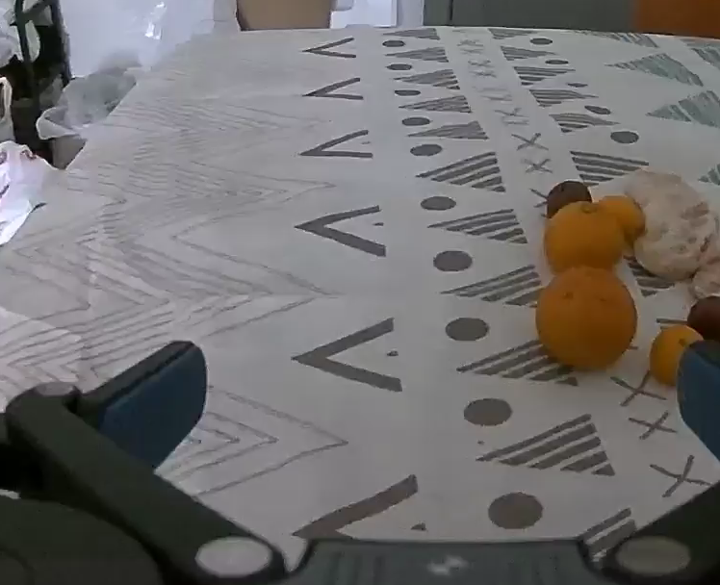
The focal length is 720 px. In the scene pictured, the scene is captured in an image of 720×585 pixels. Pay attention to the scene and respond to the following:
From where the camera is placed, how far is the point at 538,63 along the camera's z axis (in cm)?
52.3

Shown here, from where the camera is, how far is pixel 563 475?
245 millimetres

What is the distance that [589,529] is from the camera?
0.742ft

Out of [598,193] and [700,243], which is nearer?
[700,243]

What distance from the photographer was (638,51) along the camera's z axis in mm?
546

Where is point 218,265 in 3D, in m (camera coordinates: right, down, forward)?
(-0.068, -0.012, 0.341)

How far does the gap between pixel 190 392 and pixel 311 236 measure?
23.0 cm

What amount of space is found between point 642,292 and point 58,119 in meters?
1.62

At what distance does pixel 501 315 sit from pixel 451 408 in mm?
60

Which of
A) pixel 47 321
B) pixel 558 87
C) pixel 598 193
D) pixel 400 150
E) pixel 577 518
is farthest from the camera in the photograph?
pixel 558 87

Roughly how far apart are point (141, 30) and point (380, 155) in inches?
55.38

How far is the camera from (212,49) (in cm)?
56.6

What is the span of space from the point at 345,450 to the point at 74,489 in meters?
0.18

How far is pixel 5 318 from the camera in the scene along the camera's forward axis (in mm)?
308

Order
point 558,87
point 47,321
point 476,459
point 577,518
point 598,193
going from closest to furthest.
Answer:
point 577,518 → point 476,459 → point 47,321 → point 598,193 → point 558,87

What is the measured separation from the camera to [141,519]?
71 millimetres

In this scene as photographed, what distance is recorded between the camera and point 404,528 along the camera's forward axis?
23.2cm

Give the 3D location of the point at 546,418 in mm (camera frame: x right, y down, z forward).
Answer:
(71, 50, 268)

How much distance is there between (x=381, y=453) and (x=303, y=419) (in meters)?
0.03

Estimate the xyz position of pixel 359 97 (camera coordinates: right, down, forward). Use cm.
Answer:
(-0.1, -13.4, 48.1)

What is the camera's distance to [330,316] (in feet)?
1.03

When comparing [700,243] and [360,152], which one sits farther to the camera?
[360,152]
